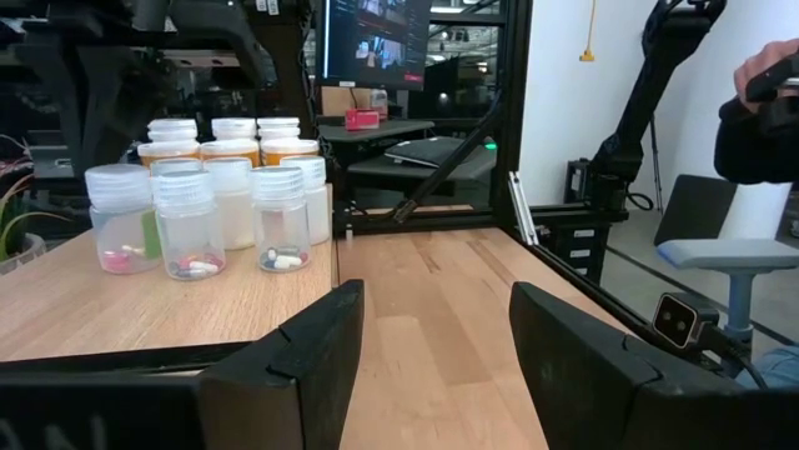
I'm trying to aim at the white cap located at (x=117, y=181) — tell me the sideways and up/down shift.
[1] right: 7 in, up: 0 in
[2] left: 7 in, up: 0 in
2
Where does the green label located at (x=147, y=218) sit laterally compared with the fingertips?
[1] right: 6 in
[2] left: 6 in
2
What lateral correction lines the TCP up with the plant pot located at (x=34, y=241)?
[1] left: 14 in
[2] right: 14 in
1
Is the gripper going to be short of the plant pot located at (x=34, y=241) even after moving 6 in in the direction it points?
[1] Yes
[2] No
1
